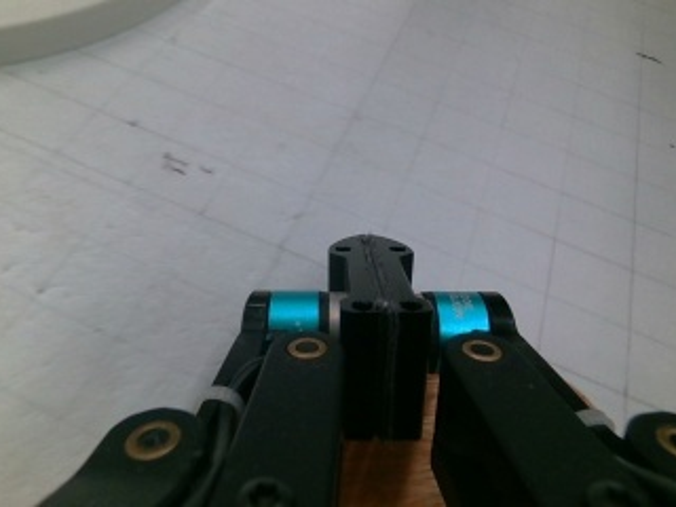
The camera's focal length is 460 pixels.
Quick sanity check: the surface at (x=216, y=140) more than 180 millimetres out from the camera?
Nope

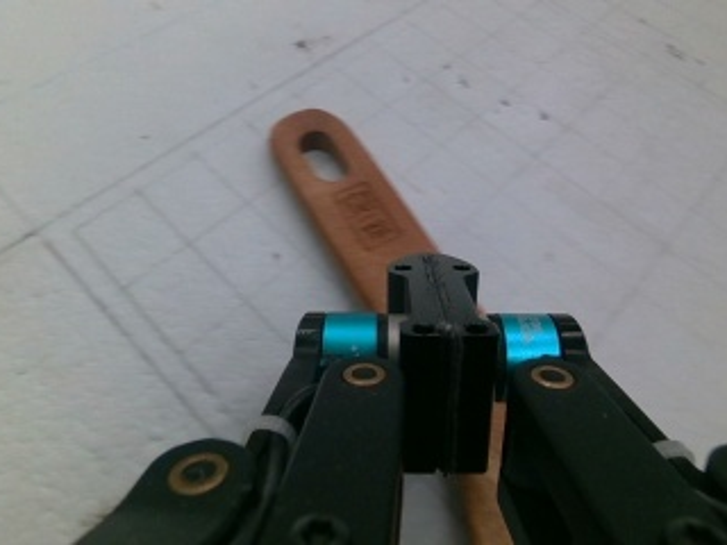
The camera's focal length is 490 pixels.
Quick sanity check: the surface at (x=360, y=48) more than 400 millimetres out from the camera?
Nope

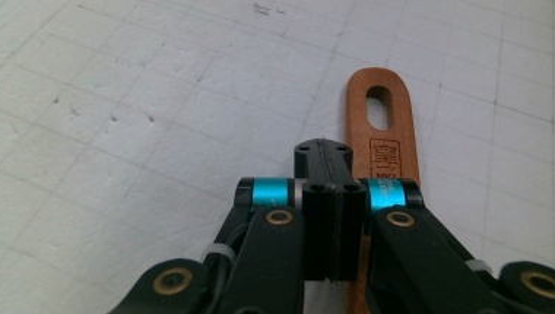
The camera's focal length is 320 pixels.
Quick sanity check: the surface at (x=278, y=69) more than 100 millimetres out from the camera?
Yep

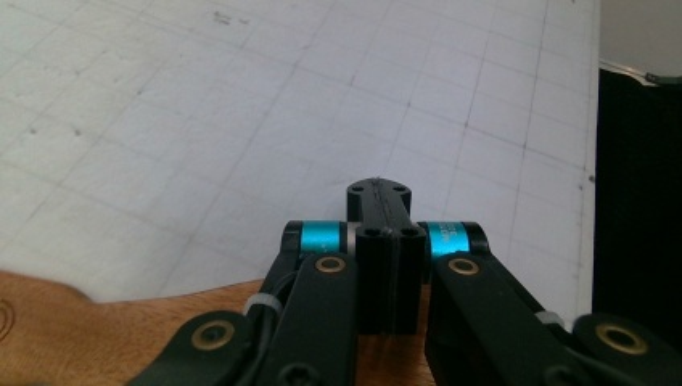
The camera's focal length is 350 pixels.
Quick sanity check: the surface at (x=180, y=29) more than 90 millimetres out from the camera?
Yep

